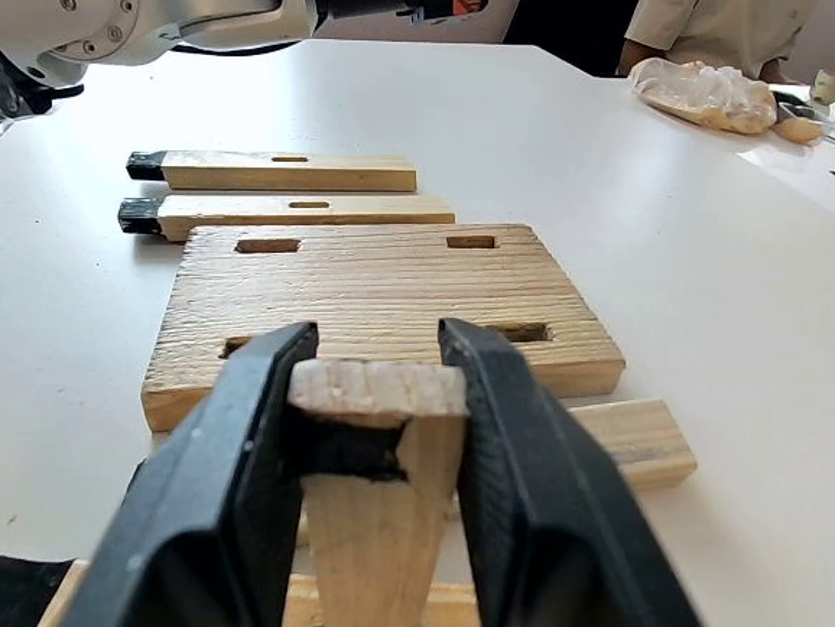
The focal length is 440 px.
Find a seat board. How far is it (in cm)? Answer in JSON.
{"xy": [373, 289], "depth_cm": 21.5}
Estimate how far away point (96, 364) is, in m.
0.205
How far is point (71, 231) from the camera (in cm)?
28.2
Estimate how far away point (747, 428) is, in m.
0.201
